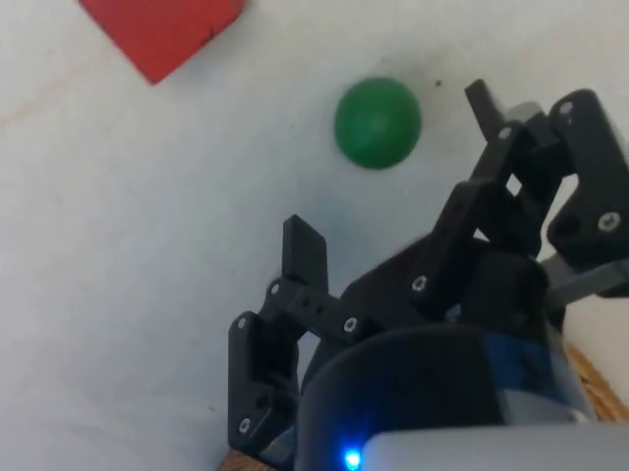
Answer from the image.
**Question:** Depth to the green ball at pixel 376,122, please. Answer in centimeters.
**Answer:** 27.5 centimeters.

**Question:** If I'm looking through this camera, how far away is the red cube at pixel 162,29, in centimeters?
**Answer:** 24.4 centimeters.

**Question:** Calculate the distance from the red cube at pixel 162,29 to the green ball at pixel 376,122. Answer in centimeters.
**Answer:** 10.0 centimeters.

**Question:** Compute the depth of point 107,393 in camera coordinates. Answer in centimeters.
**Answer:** 45.1 centimeters.

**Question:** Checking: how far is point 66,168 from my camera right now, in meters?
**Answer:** 0.339 meters.

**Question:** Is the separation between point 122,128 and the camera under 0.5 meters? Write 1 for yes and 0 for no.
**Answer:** 1

